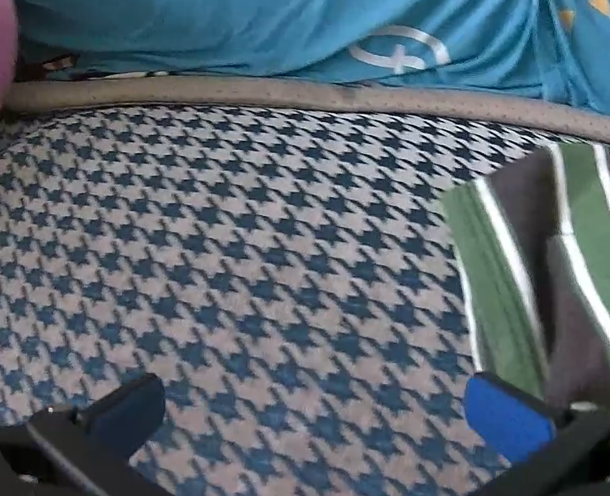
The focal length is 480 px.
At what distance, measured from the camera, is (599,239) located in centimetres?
19.3

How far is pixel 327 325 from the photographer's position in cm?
23.9

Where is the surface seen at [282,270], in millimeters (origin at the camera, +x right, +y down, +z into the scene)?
(-12, 12, 262)

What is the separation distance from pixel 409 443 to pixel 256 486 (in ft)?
0.231

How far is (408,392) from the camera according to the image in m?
0.214

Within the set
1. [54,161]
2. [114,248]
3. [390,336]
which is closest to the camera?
[390,336]

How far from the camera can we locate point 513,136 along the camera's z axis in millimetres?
328

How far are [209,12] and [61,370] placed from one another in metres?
0.297

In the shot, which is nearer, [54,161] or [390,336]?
[390,336]

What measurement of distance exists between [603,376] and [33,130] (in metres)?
0.446

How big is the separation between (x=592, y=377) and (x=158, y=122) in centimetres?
33.7

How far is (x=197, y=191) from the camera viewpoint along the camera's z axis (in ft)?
0.997

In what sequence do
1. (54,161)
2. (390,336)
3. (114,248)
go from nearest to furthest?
(390,336) < (114,248) < (54,161)

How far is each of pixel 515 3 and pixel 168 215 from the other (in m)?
0.291

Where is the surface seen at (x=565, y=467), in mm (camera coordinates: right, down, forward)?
(44, 37, 67)

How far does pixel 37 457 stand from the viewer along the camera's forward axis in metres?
0.076

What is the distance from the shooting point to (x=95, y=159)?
33.3 centimetres

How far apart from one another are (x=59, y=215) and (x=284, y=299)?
0.566 feet

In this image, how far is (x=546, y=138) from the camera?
32.5cm

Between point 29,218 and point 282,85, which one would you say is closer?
point 29,218

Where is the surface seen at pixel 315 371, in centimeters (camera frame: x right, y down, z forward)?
(0.5, 5.9, 22.4)

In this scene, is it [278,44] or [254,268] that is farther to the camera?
[278,44]

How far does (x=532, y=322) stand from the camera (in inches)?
8.23
